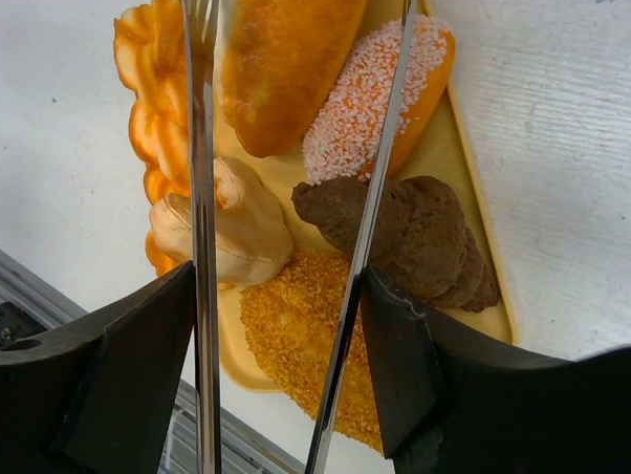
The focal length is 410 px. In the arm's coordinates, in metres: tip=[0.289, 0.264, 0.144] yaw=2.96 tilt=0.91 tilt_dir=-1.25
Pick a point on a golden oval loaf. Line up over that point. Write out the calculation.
Golden oval loaf: at (285, 43)
Going straight down, the gripper lands at: (341, 252)
Offset right in the image ≈ -0.022 m
Offset up in the image ≈ 0.095 m
Image right, in the arm's axes = (cos(yaw), sin(yaw)) = (cos(2.96), sin(2.96)) = (-0.984, 0.181)
Image up, in the arm's axes = (-sin(yaw), cos(yaw)) = (-0.181, -0.984)
Move = offset right * image right + offset up * image up = -0.022 * (-0.984, 0.181) + 0.095 * (-0.181, -0.984) = (0.004, -0.097) m
Target = tip + move = (0.289, 0.264) + (0.004, -0.097) = (0.293, 0.167) m
Distance to move = sqrt(0.004^2 + (-0.097)^2) = 0.097 m
Lined up before the move (within 0.02 m)? 0.097 >= 0.02, so no
